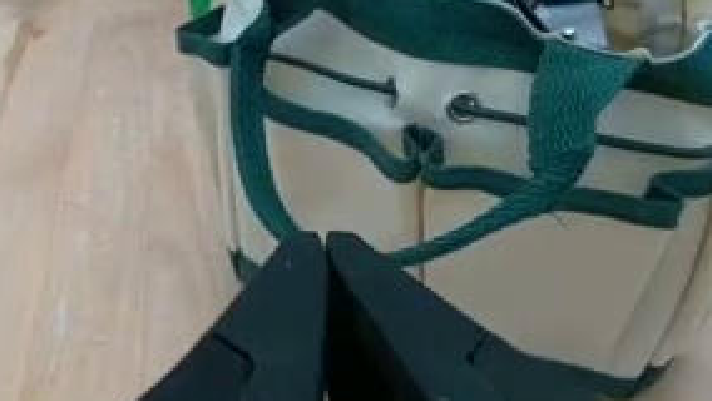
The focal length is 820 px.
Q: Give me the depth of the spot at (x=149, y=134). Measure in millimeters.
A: 452 millimetres
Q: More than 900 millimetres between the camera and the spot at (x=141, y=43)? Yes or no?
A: No
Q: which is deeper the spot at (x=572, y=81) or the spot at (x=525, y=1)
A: The spot at (x=525, y=1)
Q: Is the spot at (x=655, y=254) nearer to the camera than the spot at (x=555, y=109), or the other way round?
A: The spot at (x=555, y=109)
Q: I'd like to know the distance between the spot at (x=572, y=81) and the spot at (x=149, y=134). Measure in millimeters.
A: 295 millimetres
